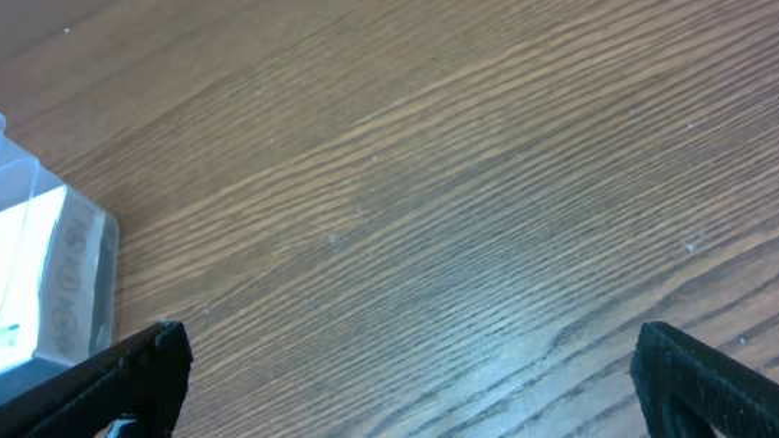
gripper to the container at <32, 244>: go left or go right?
left

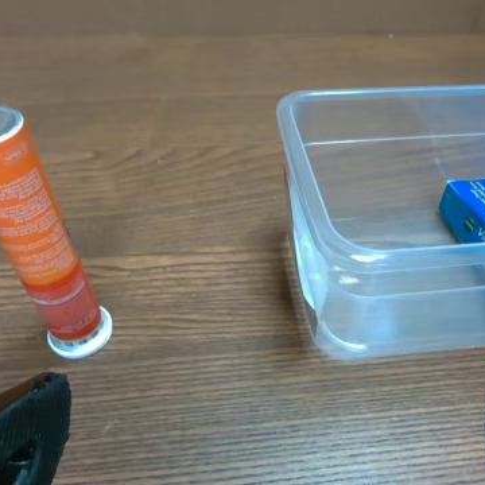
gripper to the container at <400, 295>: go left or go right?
right

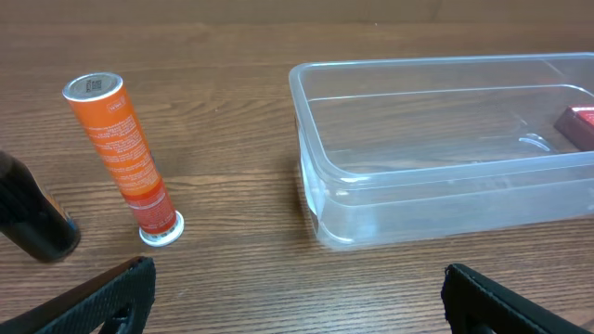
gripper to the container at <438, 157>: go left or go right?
right

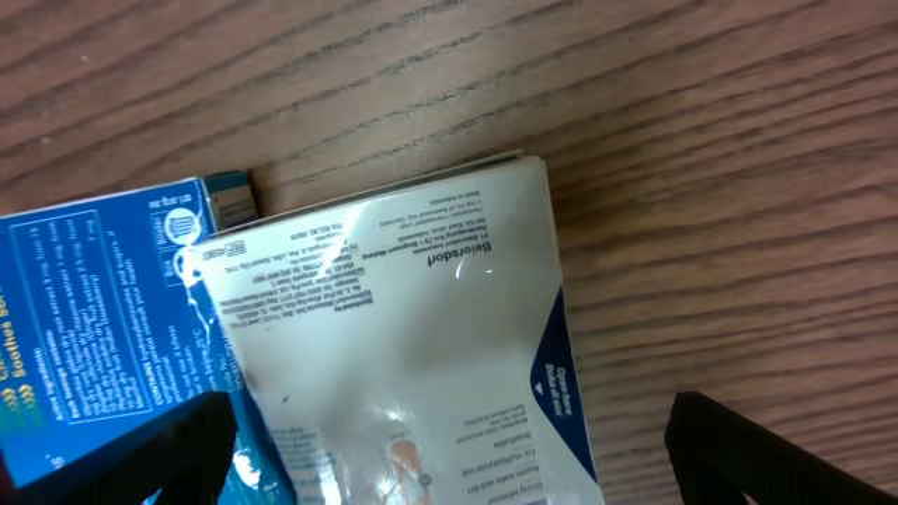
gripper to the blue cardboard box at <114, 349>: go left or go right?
left

